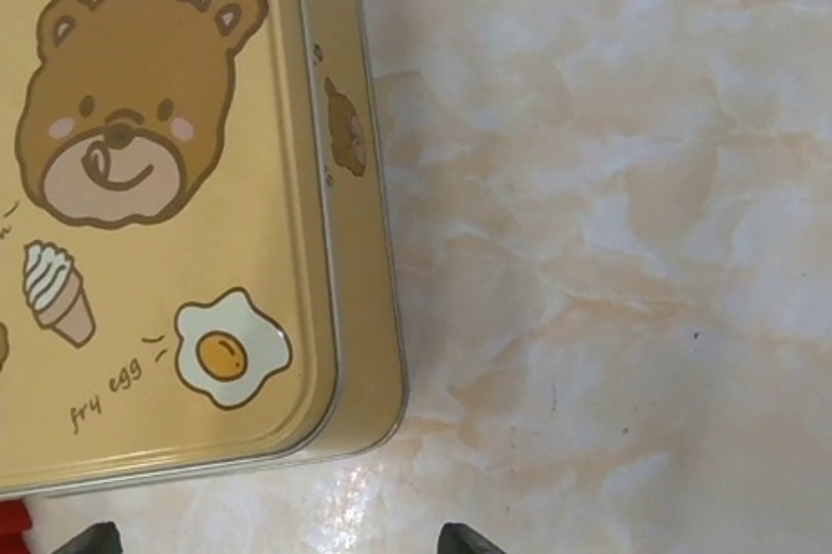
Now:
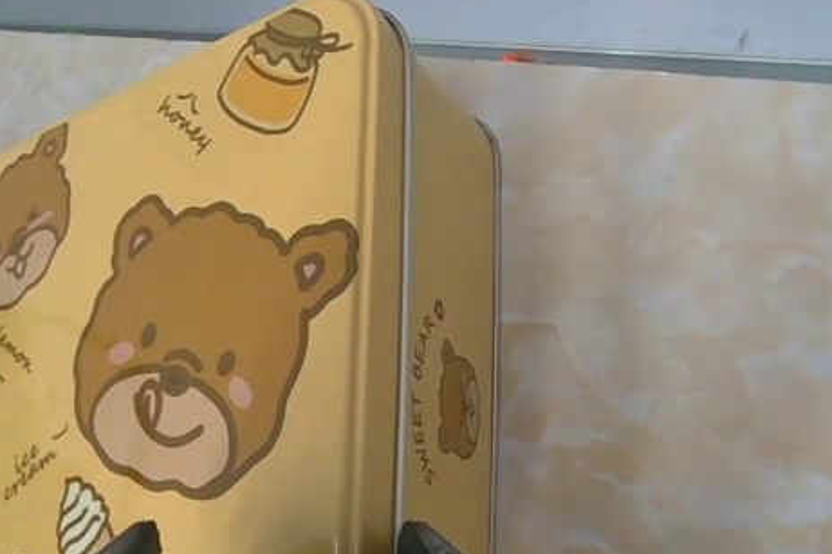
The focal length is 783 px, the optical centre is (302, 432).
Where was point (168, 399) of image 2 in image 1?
[115, 153]
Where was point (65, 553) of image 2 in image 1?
[35, 305]
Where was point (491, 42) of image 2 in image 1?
out of view
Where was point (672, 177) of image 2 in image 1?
out of view
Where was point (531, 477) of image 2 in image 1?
[414, 193]
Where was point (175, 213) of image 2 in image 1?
out of view
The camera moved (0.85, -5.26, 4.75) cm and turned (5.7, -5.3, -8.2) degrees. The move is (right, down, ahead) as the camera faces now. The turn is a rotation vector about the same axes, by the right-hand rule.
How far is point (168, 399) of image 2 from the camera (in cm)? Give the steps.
Same point in image 1: (115, 153)
Lens distortion: small
Without the rotation = (115, 153) rotated by (-5.7, 5.3, 8.2) degrees = (229, 224)
Parallax in y = 224 - 399 = -175 px
Pixels from centre = 224 - 432 = -208 px
Depth = (focal length · move down - pixels from centre · move ahead) / parallax = (783 · (-5.26) - (-208) · 4.75) / (-175) = (-4118.58 - (-988)) / (-175) = -3130.58 / (-175) = 17.9 cm
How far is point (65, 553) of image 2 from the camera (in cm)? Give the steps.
Same point in image 1: (35, 305)
Lens distortion: small
Without the rotation = (35, 305) rotated by (-5.7, 5.3, 8.2) degrees = (131, 356)
Parallax in y = 356 - 553 = -197 px
Pixels from centre = 356 - 432 = -76 px
Depth = (focal length · move down - pixels from centre · move ahead) / parallax = (783 · (-5.26) - (-76) · 4.75) / (-197) = (-4118.58 - (-361)) / (-197) = -3757.58 / (-197) = 19.1 cm
